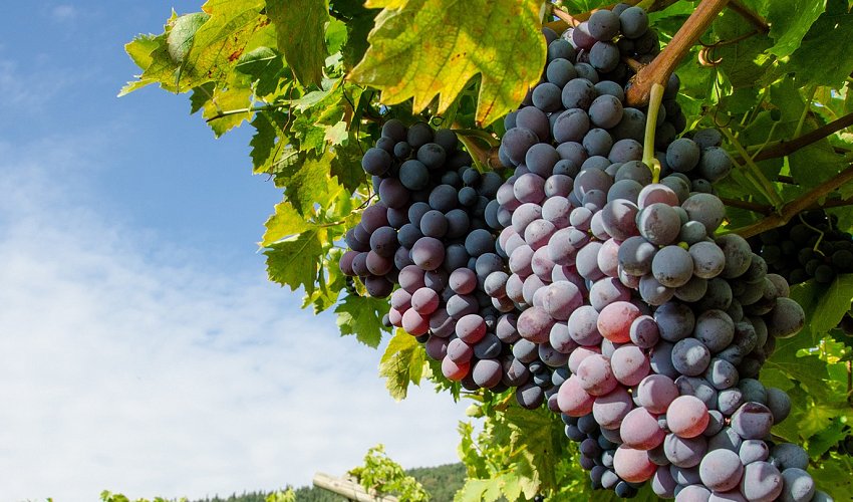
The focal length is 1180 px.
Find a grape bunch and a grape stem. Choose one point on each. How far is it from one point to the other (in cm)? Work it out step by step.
Grape bunch: pixel (437, 254), depth: about 64.2 cm
Grape stem: pixel (651, 131), depth: about 57.3 cm
Difference in the image plane: about 12.0 cm
Depth difference = 64.2 - 57.3 = 6.9 cm
Straight-line distance = sqrt(difference in the image plane^2 + depth difference^2) = sqrt(12.0^2 + 6.9^2) = 13.8 cm
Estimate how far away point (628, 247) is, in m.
0.534
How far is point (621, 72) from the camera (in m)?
0.613
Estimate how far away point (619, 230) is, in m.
0.540
